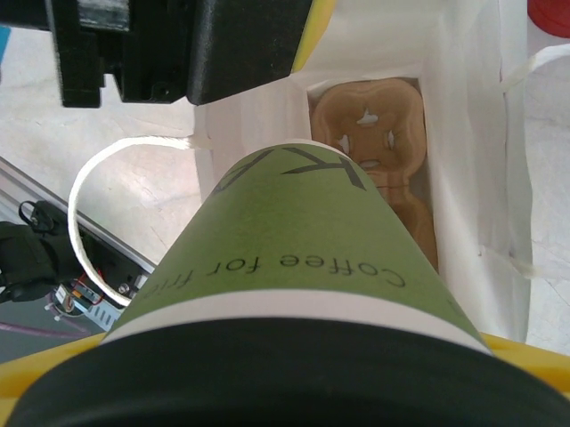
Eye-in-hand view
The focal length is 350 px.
Is `depth(the takeout coffee at (294, 241)) - depth(the brown cardboard carrier at (370, 143))` positive or negative?
negative

A gripper heading camera-right to come level with the brown cardboard carrier at (370, 143) halts here. Which error is this, stopped short or overshot?
stopped short

